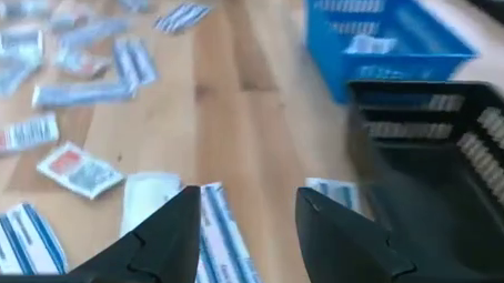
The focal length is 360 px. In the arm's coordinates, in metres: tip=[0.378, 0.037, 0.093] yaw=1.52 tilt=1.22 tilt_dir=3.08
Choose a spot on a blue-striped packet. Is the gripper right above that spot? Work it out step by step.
Blue-striped packet: at (225, 249)
Spot straight below the gripper: below the picture
Error right in the picture ≈ -0.003 m
Error up in the picture ≈ 0.050 m
Picture right, in the arm's axes = (cos(yaw), sin(yaw)) = (cos(1.52), sin(1.52)) = (0.051, 0.999)
Picture up, in the arm's axes = (-sin(yaw), cos(yaw)) = (-0.999, 0.051)
Move = error right × picture right + error up × picture up = -0.003 × (0.051, 0.999) + 0.050 × (-0.999, 0.051) = (-0.050, 0.000) m
Target = tip + move = (0.378, 0.037) + (-0.050, 0.000) = (0.328, 0.037) m
Length of the move = √((-0.050)² + 0.000²) = 0.050 m
Lined up (within 0.02 m)? 0.050 ≥ 0.02, so no
